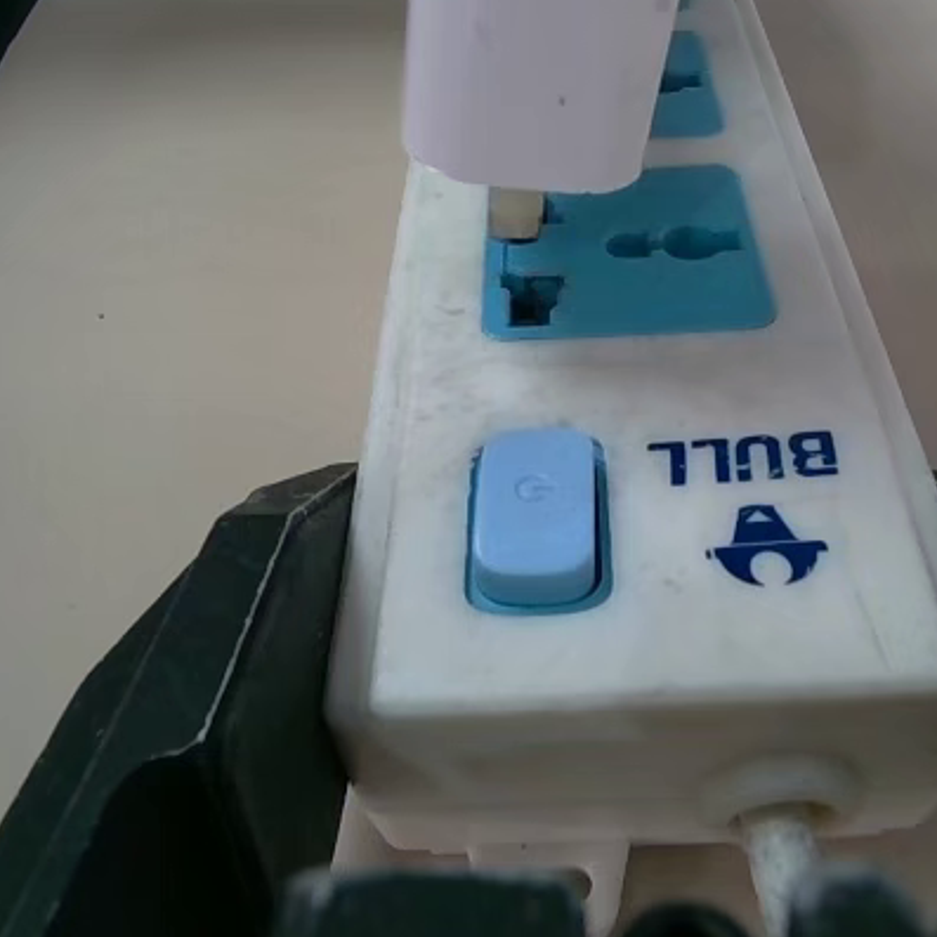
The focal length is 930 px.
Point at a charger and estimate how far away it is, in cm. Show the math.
Position in the image: (551, 8)
Edges: (408, 3), (674, 20)
Span in pixels = √((674 − 408)² + (20 − 3)²) = 267 px
Physical span ≈ 2.3 cm
Distance = focal length × physical span / span in pixels = 930 × 2.3 / 267 = 8.0 cm
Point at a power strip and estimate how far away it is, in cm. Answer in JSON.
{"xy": [763, 553], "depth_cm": 7.8}
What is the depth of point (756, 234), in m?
0.108
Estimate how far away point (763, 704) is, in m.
0.071
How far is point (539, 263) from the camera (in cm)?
10.4
